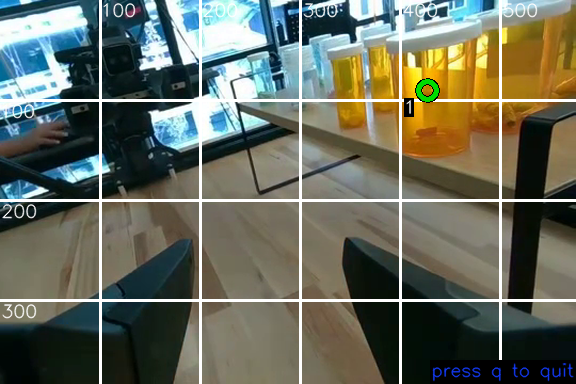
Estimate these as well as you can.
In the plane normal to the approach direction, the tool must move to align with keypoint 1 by 3.5 inches to the right and 1.7 inches up.
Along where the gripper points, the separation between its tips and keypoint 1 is 3.8 inches.
